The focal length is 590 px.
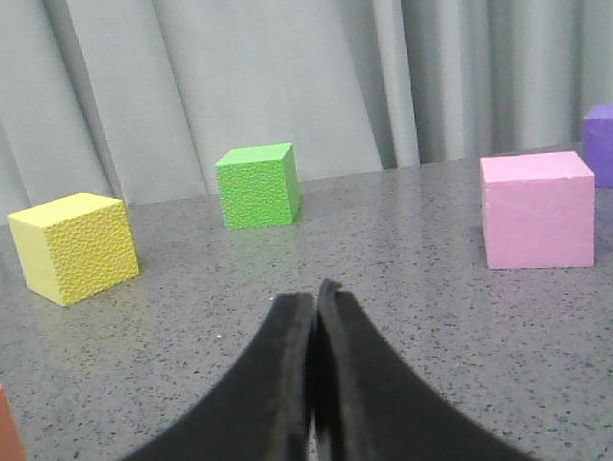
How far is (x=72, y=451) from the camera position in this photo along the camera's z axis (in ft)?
0.897

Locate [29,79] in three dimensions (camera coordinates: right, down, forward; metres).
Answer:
(-0.275, -0.150, 0.590)

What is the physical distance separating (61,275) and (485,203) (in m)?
0.289

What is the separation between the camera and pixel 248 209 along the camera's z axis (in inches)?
20.36

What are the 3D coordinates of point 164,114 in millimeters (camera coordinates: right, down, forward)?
(-147, -119, 608)

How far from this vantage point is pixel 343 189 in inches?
23.42

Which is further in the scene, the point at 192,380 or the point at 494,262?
the point at 494,262

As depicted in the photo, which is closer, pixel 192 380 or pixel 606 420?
pixel 606 420

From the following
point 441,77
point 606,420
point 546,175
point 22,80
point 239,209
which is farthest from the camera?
point 441,77

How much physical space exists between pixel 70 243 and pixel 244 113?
27.0 cm

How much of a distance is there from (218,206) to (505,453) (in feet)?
1.791

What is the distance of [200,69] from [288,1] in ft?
0.380

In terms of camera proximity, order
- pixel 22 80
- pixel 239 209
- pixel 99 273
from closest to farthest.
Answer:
pixel 99 273, pixel 239 209, pixel 22 80

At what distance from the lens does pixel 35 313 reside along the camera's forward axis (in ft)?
1.372

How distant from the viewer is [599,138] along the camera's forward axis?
48.8 centimetres

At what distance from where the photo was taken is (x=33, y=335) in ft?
1.270

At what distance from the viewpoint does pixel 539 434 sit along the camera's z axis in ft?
0.797

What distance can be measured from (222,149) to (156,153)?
0.226 feet

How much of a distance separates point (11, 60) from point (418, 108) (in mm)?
423

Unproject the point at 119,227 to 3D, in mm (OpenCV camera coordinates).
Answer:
(-137, -2, 439)

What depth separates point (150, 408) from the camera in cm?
29.6

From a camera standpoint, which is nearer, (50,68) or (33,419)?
(33,419)

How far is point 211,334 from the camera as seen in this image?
357 millimetres
